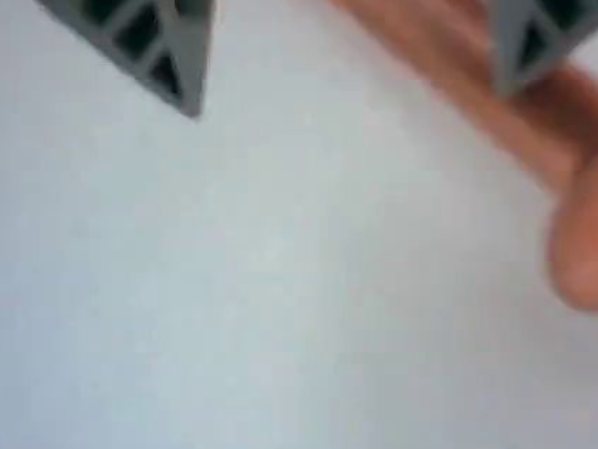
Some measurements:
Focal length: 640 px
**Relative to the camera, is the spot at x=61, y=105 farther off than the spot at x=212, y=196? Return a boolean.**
False

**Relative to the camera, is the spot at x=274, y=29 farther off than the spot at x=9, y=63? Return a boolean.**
True

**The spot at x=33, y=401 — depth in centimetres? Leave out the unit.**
13.8

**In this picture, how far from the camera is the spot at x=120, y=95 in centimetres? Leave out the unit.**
13.8

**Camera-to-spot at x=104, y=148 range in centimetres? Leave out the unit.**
13.8

